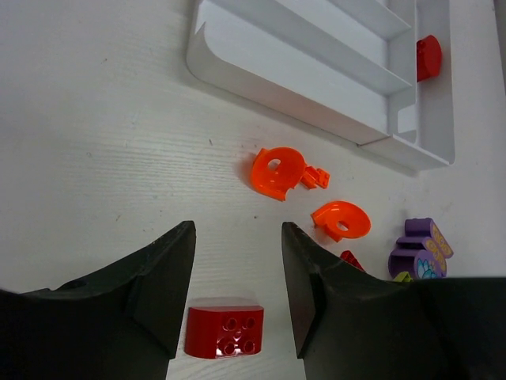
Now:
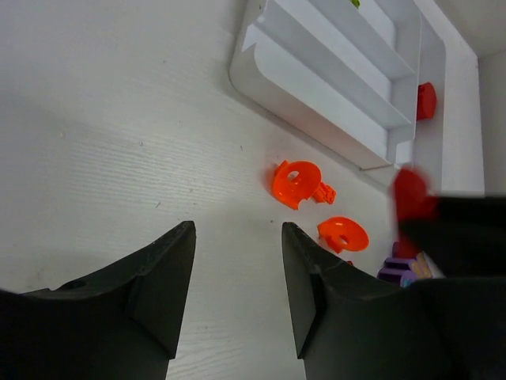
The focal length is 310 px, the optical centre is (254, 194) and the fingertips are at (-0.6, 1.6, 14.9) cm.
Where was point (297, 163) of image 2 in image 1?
[276, 150]
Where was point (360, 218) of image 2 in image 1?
[361, 200]
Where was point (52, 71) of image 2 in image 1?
out of view
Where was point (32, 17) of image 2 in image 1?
out of view
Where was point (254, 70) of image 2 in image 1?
[209, 53]
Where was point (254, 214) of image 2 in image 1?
[233, 212]
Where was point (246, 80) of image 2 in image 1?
[203, 65]
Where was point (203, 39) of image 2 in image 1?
[150, 27]
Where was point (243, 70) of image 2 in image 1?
[198, 55]
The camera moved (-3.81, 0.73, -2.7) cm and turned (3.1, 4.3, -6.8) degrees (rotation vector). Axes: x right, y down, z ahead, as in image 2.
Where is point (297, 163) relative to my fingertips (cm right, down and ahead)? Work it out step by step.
In image 1: (276, 150)
Lens distortion: small
Corrected for the turn = (276, 150) rotated by (-3.1, -4.3, 6.8) degrees = (257, 169)
Shift in x = 257 - 297 = -40 px
Pixels from centre = 257 - 254 = 3 px
Depth = (focal length * move right - pixels from centre * move ahead) / shift = (310 * (-3.81) - 3 * (-2.7)) / (-40) = (-1181.1 - (-8.1)) / (-40) = -1173 / (-40) = 29.3 cm
Right of the camera = (x - centre x) * depth / focal length = (297 - 254) * 29.3 / 310 = 4.1 cm
Down from the camera = (y - centre y) * depth / focal length = (163 - 194) * 29.3 / 310 = -2.9 cm
From the fingertips = (right, down, depth) - fingertips = (4.1, -2.9, 29.3) - (-0.6, 1.6, 14.9) = (4.7, -4.5, 14.4) cm
Between the fingers? no
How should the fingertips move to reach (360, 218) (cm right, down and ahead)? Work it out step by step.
In image 1: (361, 200)
Lens distortion: small
Corrected for the turn = (361, 200) rotated by (-3.1, -4.3, 6.8) degrees = (334, 228)
Shift in x = 334 - 360 = -26 px
Pixels from centre = 334 - 254 = 80 px
Depth = (focal length * move right - pixels from centre * move ahead) / shift = (310 * (-3.81) - 80 * (-2.7)) / (-26) = (-1181.1 - (-216)) / (-26) = -965.1 / (-26) = 37.1 cm
Right of the camera = (x - centre x) * depth / focal length = (360 - 254) * 37.1 / 310 = 12.7 cm
Down from the camera = (y - centre y) * depth / focal length = (218 - 194) * 37.1 / 310 = 2.9 cm
From the fingertips = (right, down, depth) - fingertips = (12.7, 2.9, 37.1) - (-0.6, 1.6, 14.9) = (13.3, 1.3, 22.2) cm
Between the fingers? no
